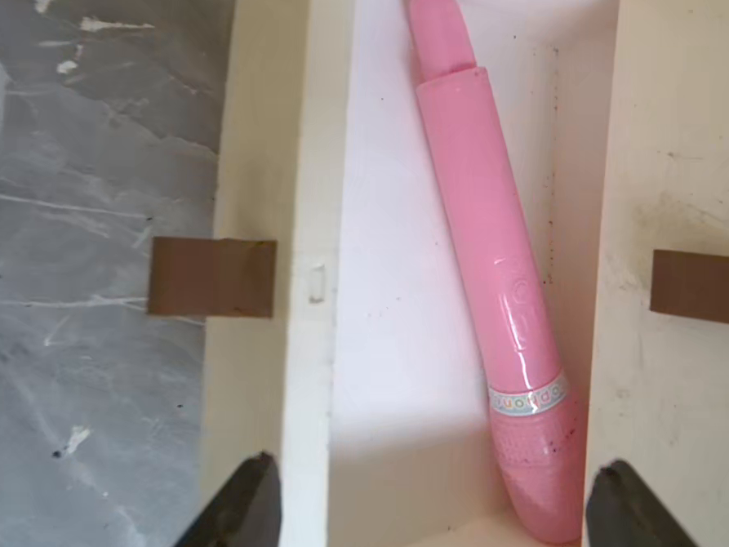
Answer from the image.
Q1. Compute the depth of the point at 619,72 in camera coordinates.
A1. about 211 mm

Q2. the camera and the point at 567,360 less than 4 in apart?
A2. no

